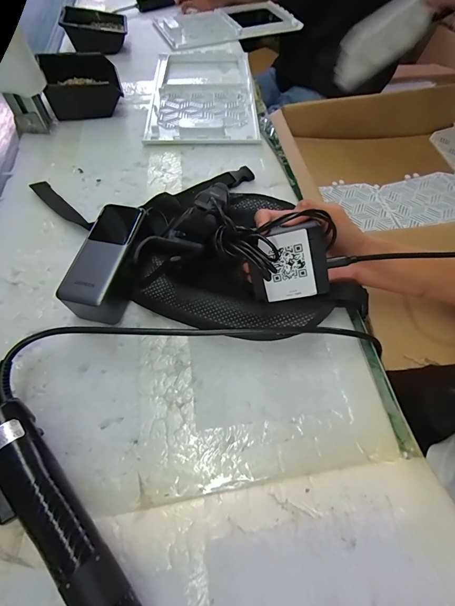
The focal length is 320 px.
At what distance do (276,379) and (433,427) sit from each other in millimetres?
1106

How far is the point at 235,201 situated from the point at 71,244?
0.223m

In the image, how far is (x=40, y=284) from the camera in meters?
0.384

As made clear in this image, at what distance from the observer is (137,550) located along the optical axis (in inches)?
9.56

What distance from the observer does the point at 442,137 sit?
806mm

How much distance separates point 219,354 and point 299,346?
0.283 ft

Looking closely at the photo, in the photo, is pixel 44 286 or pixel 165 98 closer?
pixel 44 286

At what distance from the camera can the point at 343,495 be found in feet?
0.856

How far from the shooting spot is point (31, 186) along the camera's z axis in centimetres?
46.5

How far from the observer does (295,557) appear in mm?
243

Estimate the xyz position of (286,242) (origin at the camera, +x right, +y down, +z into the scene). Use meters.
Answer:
(0.058, -0.059, 0.313)

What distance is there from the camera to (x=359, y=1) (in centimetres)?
105.2

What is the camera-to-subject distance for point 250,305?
0.348m

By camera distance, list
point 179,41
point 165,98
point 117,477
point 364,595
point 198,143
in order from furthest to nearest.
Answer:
point 179,41, point 165,98, point 198,143, point 117,477, point 364,595

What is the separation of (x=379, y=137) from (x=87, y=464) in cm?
92.8

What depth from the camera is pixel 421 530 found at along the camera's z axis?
0.250 metres

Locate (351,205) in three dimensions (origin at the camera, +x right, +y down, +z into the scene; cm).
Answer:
(23.4, -18.4, 60.6)

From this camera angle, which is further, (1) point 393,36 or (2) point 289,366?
(1) point 393,36

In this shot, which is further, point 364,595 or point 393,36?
point 393,36

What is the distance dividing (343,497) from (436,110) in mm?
931

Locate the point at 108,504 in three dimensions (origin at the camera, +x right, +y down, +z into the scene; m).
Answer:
(-0.098, 0.166, 0.264)

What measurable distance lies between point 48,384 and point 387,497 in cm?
32.4

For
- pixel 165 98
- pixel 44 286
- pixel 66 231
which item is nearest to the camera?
pixel 44 286
